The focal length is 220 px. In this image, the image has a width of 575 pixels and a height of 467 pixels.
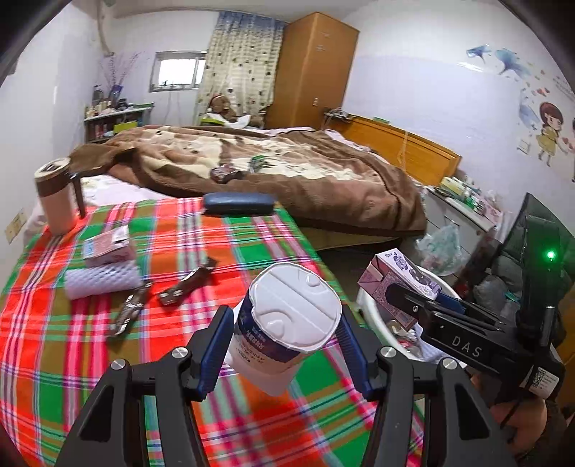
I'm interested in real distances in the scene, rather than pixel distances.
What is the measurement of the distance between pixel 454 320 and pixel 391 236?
100.0 centimetres

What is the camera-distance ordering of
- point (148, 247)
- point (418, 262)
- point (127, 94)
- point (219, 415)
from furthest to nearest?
point (127, 94), point (418, 262), point (148, 247), point (219, 415)

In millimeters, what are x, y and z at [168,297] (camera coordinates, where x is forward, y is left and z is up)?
(228, 136, -53)

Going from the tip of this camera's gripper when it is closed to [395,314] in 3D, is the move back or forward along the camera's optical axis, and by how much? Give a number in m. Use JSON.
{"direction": "forward", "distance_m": 0.039}

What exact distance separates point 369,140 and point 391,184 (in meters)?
0.833

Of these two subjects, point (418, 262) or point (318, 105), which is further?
point (318, 105)

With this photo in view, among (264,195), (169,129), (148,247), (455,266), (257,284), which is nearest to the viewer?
(257,284)

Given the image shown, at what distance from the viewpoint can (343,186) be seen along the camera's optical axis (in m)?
0.837

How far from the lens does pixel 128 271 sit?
215 millimetres

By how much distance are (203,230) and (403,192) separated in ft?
3.420

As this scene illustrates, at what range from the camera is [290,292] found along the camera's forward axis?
110 mm

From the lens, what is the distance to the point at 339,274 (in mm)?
1132

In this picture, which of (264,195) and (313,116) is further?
(313,116)

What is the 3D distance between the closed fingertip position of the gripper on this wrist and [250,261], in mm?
198

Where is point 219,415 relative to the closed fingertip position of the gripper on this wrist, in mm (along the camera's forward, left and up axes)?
(18, 57, -108)

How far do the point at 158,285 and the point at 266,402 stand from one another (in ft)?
0.625

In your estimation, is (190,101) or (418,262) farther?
(190,101)

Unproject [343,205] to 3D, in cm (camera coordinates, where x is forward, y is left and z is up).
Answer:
(79.9, -21.7, 17.4)

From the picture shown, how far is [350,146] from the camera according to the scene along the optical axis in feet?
5.038

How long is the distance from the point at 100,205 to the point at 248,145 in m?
1.029

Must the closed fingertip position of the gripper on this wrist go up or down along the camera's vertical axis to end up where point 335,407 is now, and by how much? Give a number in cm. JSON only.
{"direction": "down", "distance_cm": 11.6}

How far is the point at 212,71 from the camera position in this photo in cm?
178.3

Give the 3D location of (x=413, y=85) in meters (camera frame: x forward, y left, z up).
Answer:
(1.176, -1.038, 1.352)

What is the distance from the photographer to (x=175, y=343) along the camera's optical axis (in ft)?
0.638

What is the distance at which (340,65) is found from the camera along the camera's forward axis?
1.643 metres

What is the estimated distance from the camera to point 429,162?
117.6 centimetres

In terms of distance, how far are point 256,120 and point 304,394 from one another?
9.261 ft
